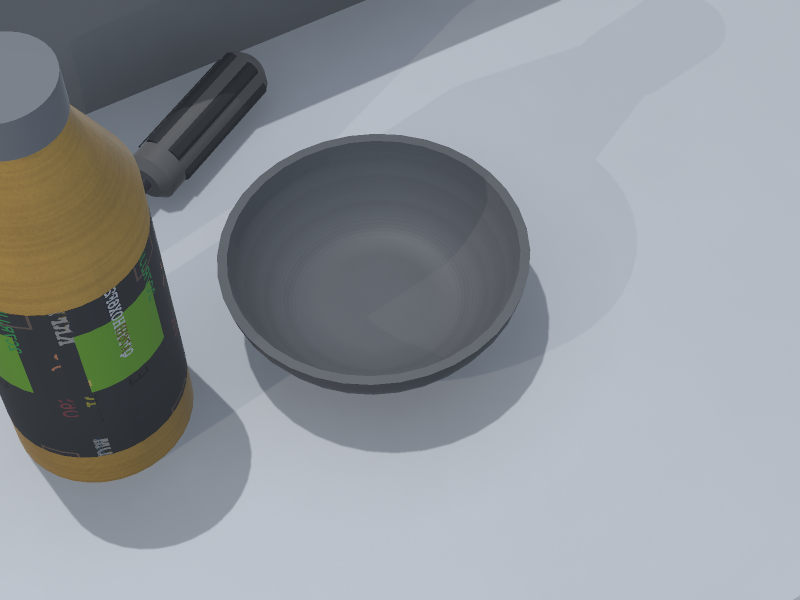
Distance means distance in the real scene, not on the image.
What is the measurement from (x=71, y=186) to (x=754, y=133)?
258 mm

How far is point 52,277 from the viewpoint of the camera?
416 millimetres

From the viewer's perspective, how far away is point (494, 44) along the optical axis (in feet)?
1.96

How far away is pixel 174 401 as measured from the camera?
1.612ft

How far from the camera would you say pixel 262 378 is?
0.52m

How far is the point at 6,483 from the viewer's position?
0.50 meters

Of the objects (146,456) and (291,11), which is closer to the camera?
(146,456)

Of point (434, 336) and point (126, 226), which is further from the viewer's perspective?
point (434, 336)

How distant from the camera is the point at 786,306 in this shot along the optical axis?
0.53 m

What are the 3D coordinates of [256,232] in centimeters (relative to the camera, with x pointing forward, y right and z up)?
(52.7, -4.5, 2.1)

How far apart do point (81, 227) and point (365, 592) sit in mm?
136

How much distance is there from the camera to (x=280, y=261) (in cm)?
53.3

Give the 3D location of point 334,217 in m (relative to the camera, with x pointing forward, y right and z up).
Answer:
(0.542, -0.021, 0.027)

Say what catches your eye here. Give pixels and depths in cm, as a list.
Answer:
- screwdriver [199,123]: 55.5 cm

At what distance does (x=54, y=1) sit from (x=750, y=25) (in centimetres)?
24.4

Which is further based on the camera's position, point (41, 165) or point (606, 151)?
point (606, 151)

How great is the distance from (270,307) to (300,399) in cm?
3.1

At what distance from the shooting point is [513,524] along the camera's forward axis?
0.49m
